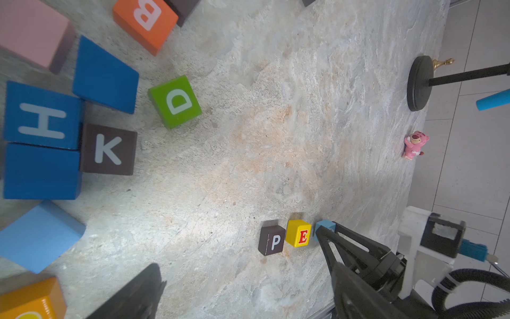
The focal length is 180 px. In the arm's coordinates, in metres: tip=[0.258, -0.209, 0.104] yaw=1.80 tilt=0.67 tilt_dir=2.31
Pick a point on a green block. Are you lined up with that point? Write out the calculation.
Green block: at (172, 96)
Going straight down, the gripper lands at: (193, 210)
Offset right in the image ≈ -0.016 m
Offset up in the image ≈ 0.092 m
Image right, in the arm's axes = (cos(yaw), sin(yaw)) = (cos(1.80), sin(1.80)) = (-0.227, 0.974)
Image up, in the arm's axes = (-sin(yaw), cos(yaw)) = (-0.974, -0.227)
Move = offset right × image right + offset up × image up = -0.016 × (-0.227, 0.974) + 0.092 × (-0.974, -0.227) = (-0.086, -0.036) m
Target = tip + move = (0.258, -0.209) + (-0.086, -0.036) = (0.172, -0.245) m
Length of the move = √((-0.086)² + (-0.036)²) = 0.093 m
Lined up (within 0.02 m)? 0.093 ≥ 0.02, so no
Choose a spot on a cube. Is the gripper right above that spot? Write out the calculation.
Cube: at (43, 175)
Going straight down, the gripper lands at: (193, 210)
Offset right in the image ≈ -0.088 m
Offset up in the image ≈ 0.045 m
Image right, in the arm's axes = (cos(yaw), sin(yaw)) = (cos(1.80), sin(1.80)) = (-0.227, 0.974)
Image up, in the arm's axes = (-sin(yaw), cos(yaw)) = (-0.974, -0.227)
Move = offset right × image right + offset up × image up = -0.088 × (-0.227, 0.974) + 0.045 × (-0.974, -0.227) = (-0.024, -0.096) m
Target = tip + move = (0.258, -0.209) + (-0.024, -0.096) = (0.234, -0.305) m
Length of the move = √((-0.024)² + (-0.096)²) = 0.099 m
Lined up (within 0.02 m)? 0.099 ≥ 0.02, so no
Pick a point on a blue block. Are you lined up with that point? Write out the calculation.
Blue block: at (105, 84)
Going straight down, the gripper lands at: (193, 210)
Offset right in the image ≈ -0.055 m
Offset up in the image ≈ 0.095 m
Image right, in the arm's axes = (cos(yaw), sin(yaw)) = (cos(1.80), sin(1.80)) = (-0.227, 0.974)
Image up, in the arm's axes = (-sin(yaw), cos(yaw)) = (-0.974, -0.227)
Move = offset right × image right + offset up × image up = -0.055 × (-0.227, 0.974) + 0.095 × (-0.974, -0.227) = (-0.080, -0.075) m
Target = tip + move = (0.258, -0.209) + (-0.080, -0.075) = (0.178, -0.284) m
Length of the move = √((-0.080)² + (-0.075)²) = 0.110 m
Lined up (within 0.02 m)? 0.110 ≥ 0.02, so no
